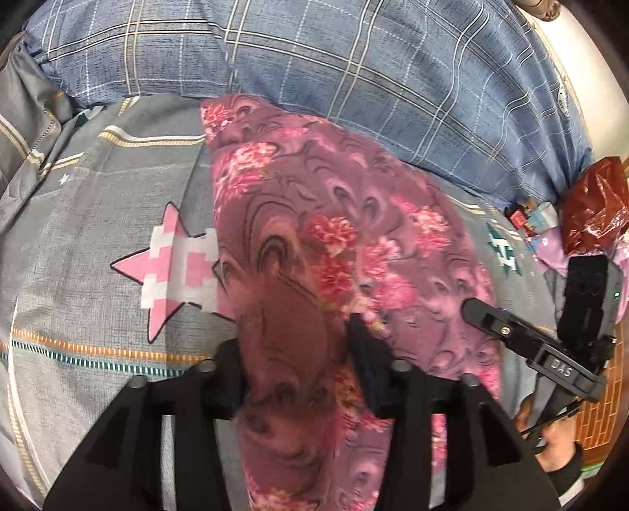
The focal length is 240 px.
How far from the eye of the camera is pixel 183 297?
0.448ft

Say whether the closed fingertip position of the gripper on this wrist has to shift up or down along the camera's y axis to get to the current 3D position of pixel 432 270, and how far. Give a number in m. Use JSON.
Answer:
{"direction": "up", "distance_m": 0.026}

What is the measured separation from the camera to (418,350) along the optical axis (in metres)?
0.129

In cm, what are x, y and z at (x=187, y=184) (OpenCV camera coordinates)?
(-9.6, -6.0, 17.6)

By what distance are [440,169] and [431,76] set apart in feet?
0.595

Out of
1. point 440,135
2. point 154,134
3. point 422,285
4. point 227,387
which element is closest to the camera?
point 227,387

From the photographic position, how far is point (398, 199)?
0.575 ft

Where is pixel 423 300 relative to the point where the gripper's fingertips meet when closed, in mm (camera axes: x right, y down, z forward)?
(78, -7, 14)

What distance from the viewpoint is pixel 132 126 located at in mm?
189

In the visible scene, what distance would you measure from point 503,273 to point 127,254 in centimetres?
45.1

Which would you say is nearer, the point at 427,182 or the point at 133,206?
the point at 133,206

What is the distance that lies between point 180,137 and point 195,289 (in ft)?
0.543

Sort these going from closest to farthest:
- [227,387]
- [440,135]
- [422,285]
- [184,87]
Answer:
[227,387]
[422,285]
[184,87]
[440,135]

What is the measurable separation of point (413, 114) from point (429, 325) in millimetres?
349

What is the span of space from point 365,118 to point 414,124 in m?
0.088

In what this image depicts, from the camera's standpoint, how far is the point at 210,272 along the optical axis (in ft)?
0.492

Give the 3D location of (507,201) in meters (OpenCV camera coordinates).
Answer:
(0.517, -0.146, 0.447)

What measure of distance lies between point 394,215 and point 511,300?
0.902ft

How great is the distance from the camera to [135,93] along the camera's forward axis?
0.236 metres

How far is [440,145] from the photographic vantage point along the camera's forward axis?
0.357m

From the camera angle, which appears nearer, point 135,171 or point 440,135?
point 135,171

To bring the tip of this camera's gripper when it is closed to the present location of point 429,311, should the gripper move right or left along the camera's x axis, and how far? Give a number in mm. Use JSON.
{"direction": "right", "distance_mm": 83}

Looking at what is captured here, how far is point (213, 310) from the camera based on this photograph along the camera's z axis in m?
0.139

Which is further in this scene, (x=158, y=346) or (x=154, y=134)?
(x=154, y=134)

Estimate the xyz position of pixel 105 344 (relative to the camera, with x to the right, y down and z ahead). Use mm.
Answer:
(-123, 53, 105)

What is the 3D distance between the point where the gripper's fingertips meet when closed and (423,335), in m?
0.076

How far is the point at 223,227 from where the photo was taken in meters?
0.113
